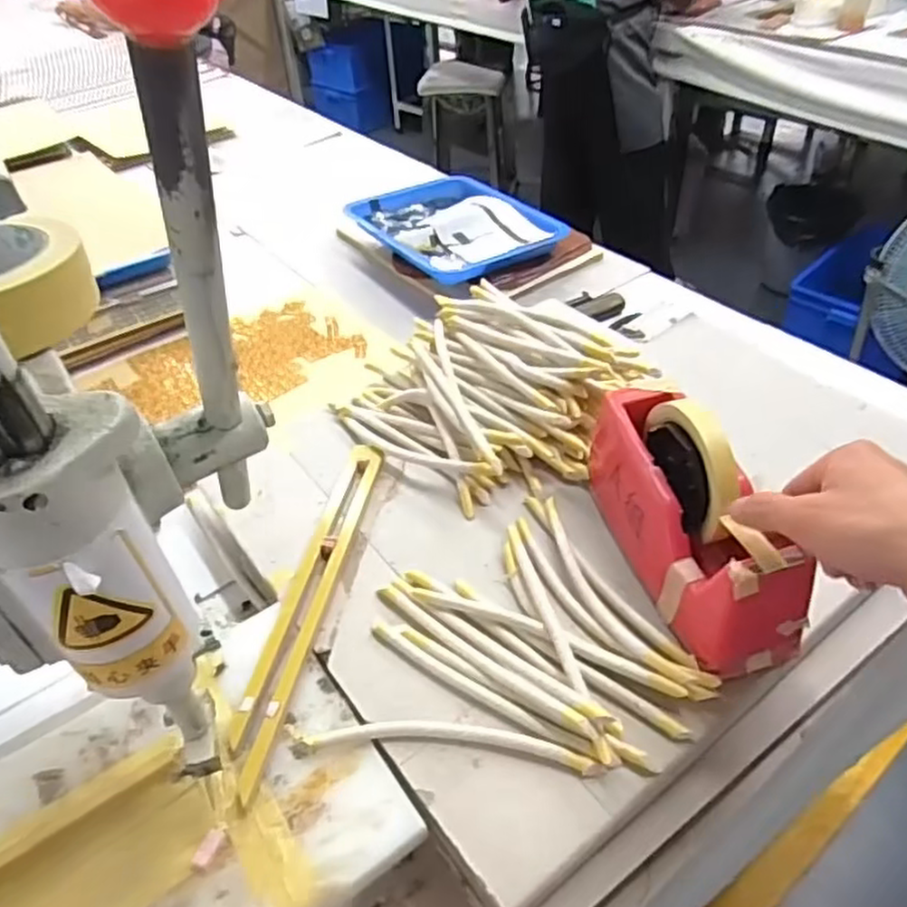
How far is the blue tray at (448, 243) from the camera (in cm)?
100.7
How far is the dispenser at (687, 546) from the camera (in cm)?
48.7
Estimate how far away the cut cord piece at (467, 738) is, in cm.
44.5
